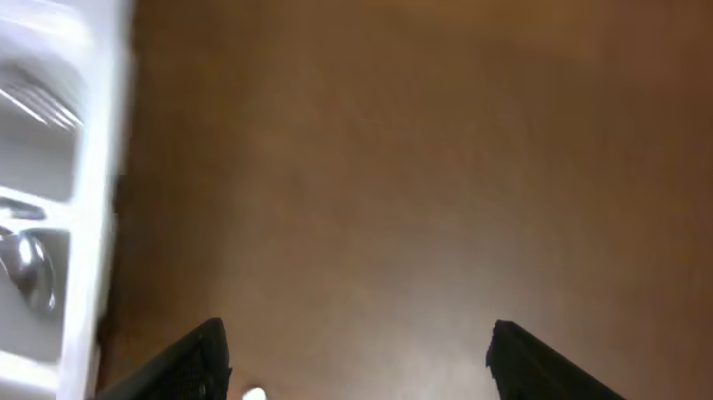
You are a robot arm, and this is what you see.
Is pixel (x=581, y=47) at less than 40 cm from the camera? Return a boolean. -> True
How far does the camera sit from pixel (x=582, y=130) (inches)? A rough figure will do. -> 9 in.
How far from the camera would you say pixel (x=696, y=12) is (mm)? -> 199 mm.
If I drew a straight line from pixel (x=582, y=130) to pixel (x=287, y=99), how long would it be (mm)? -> 170 mm.
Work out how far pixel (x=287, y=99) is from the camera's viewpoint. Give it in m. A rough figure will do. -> 0.23 m.
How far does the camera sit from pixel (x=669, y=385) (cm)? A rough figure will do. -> 24 cm.
